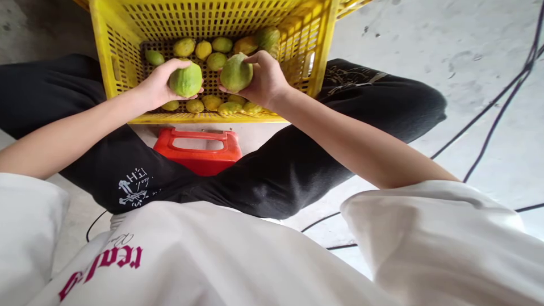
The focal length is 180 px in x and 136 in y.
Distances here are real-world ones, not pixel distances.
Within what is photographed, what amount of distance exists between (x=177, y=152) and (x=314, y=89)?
0.378 m

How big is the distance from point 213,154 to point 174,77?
0.280 m

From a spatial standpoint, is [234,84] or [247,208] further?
[247,208]

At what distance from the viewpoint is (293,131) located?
0.344 metres

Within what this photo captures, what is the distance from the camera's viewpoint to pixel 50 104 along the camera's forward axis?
0.131 m

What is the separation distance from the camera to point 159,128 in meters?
0.602

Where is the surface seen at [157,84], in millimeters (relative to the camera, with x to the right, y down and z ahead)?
(-155, -132, 208)

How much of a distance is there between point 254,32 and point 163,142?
0.502 metres

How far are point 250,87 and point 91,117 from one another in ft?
0.840

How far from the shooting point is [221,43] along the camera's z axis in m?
0.486

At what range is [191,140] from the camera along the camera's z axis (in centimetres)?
64.9

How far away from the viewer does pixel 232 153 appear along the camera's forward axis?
1.654ft

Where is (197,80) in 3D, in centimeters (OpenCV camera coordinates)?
(-11.4, -16.1, 26.4)

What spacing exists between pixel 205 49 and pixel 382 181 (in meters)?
0.587

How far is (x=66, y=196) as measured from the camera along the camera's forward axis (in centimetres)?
14.5

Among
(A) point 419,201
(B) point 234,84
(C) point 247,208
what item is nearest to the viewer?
(A) point 419,201

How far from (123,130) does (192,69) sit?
18.9 centimetres

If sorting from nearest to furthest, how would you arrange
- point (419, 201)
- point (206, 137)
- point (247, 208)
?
1. point (419, 201)
2. point (247, 208)
3. point (206, 137)

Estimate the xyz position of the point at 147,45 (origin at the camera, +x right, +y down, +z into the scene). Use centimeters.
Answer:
(-37.5, -46.3, 43.7)

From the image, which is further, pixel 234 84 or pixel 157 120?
pixel 157 120

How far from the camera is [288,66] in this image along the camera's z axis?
0.538 metres

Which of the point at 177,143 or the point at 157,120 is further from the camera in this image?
the point at 177,143

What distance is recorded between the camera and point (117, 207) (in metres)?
0.258
